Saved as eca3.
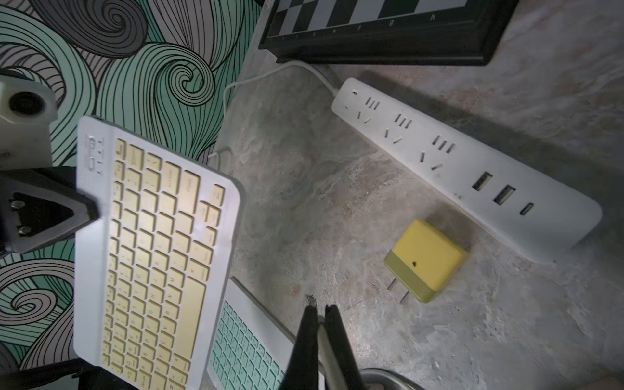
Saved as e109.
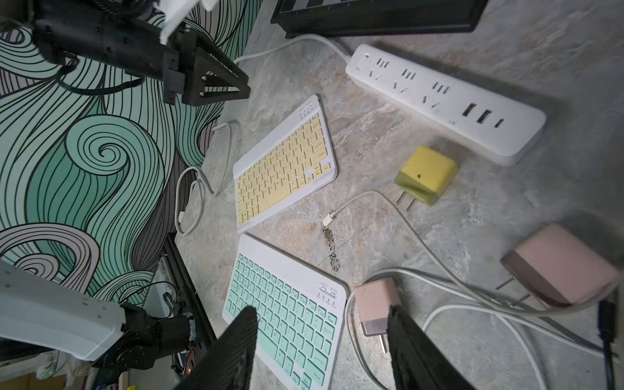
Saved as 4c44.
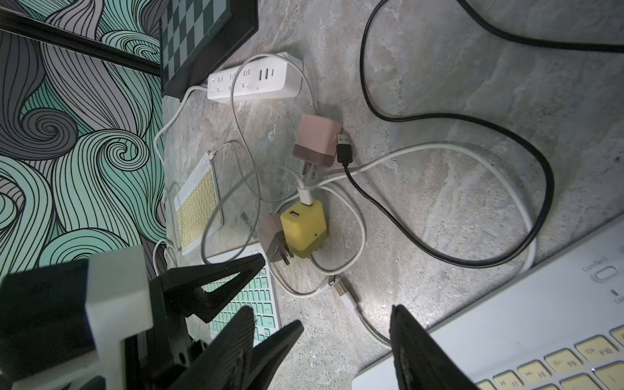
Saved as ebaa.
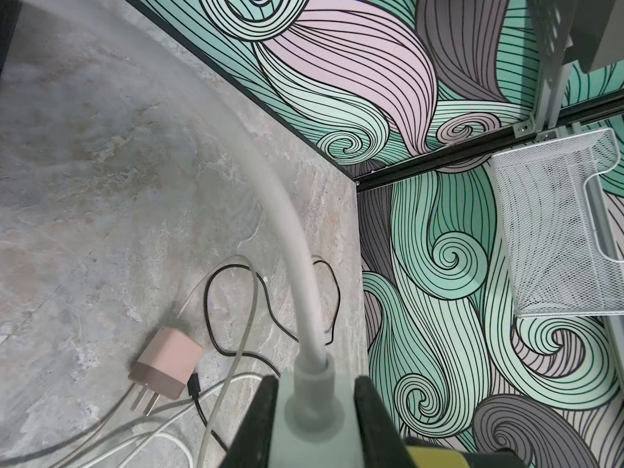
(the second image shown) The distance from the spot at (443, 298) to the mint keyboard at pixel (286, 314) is 0.21 m.
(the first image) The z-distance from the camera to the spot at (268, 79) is 0.43 m.
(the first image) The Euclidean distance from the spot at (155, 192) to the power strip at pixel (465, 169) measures 0.23 m.
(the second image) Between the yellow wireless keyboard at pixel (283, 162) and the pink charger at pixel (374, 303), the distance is 0.25 m.
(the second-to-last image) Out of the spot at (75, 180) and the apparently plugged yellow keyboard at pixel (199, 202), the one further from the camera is the spot at (75, 180).
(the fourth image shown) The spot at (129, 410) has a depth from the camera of 0.22 m.
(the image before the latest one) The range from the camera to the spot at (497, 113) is 0.15 m.
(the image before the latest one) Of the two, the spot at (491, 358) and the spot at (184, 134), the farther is the spot at (184, 134).
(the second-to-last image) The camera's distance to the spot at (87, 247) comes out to 0.59 m.
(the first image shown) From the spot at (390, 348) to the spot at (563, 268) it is 0.13 m.
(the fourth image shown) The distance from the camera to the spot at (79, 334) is 0.20 m.
